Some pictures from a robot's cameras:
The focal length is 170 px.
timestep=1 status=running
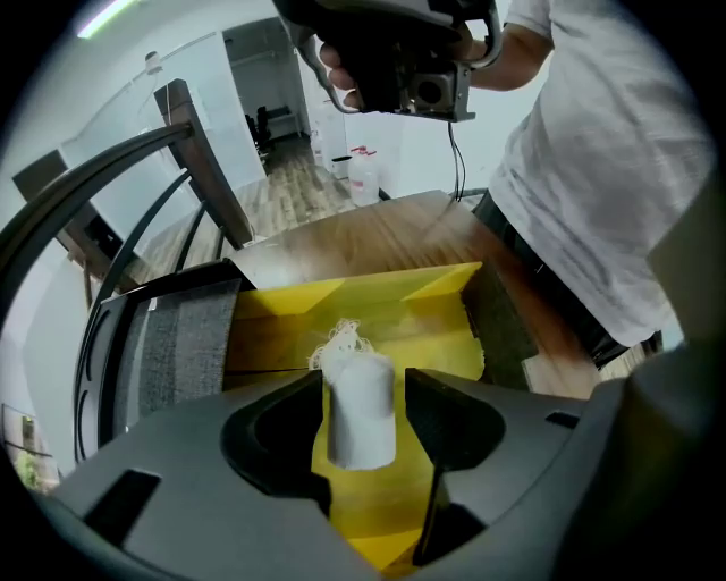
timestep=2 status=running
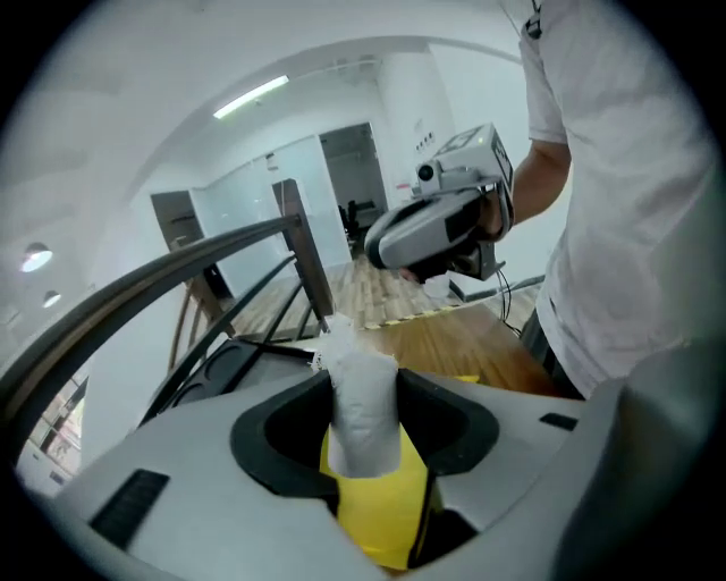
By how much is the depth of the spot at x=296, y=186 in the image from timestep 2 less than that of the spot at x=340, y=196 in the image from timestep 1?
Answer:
54 cm
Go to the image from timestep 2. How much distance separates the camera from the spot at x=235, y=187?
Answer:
About 303 cm
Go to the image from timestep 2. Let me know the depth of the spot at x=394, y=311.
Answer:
About 181 cm
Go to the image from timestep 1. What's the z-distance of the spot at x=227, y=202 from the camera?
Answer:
About 97 cm
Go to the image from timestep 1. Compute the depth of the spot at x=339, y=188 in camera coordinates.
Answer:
About 194 cm
